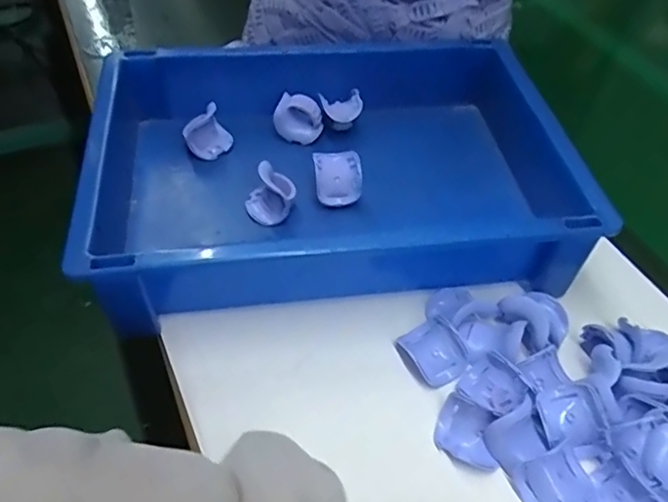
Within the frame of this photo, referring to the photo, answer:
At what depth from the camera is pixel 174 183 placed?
1.351 feet

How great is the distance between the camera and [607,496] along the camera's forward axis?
0.969 ft

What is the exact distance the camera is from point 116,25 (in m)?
0.58

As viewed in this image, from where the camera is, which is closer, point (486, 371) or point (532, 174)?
point (486, 371)

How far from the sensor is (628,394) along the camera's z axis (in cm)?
30.9

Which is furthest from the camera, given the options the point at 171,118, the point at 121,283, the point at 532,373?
the point at 171,118

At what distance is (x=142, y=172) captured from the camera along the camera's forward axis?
16.29 inches

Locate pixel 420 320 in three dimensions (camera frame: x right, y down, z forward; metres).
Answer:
(0.054, 0.044, 0.362)

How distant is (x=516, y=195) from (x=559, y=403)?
0.16 m

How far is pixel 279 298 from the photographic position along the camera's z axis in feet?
1.16

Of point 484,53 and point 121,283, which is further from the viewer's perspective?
point 484,53

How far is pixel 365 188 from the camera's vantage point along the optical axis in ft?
1.35

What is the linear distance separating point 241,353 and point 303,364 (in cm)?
3.8

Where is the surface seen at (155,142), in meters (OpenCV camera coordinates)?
(-0.135, -0.082, 0.437)

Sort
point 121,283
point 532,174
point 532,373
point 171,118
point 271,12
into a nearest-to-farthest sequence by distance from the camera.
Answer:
point 121,283 < point 532,373 < point 532,174 < point 171,118 < point 271,12

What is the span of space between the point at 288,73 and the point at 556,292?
9.71 inches

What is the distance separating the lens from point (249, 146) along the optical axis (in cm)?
44.0

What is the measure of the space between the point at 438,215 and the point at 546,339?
111 mm

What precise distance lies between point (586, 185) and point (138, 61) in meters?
0.32

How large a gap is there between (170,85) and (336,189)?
15.2 centimetres

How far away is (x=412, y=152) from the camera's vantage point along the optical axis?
0.45 metres

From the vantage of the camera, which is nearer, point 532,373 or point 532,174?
point 532,373

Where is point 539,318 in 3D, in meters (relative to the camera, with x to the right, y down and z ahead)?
(0.120, 0.039, 0.338)
